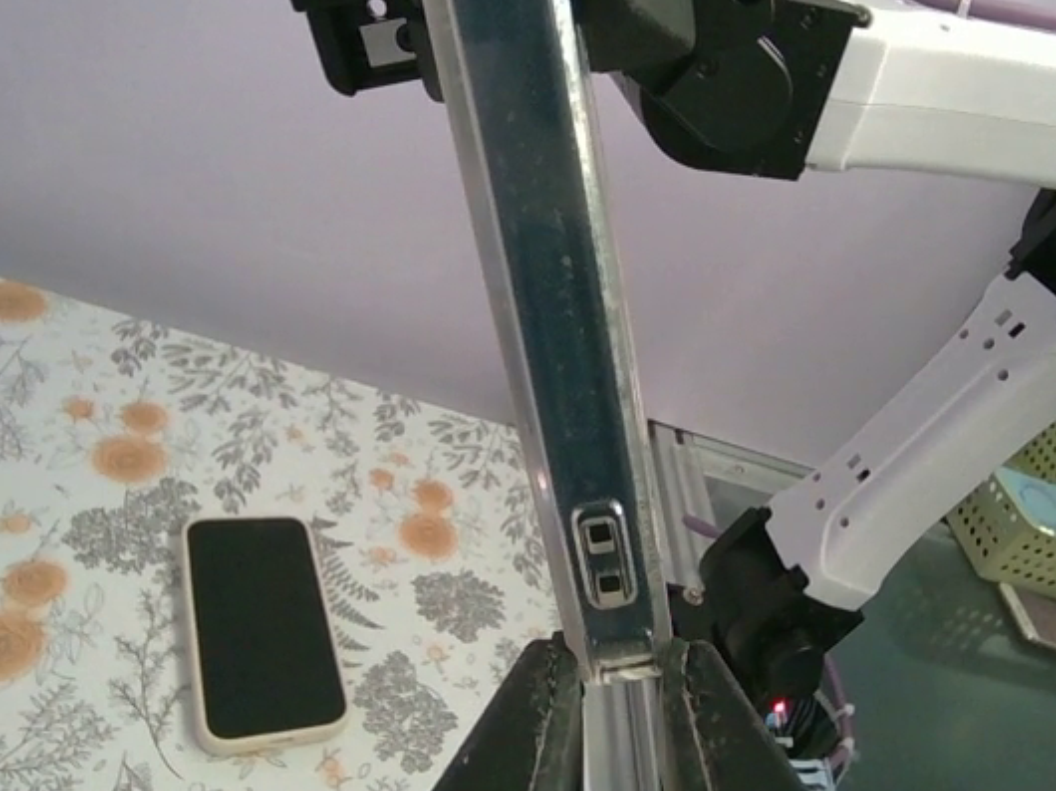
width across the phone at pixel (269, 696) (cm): 7.2
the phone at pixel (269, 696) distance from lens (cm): 44.4
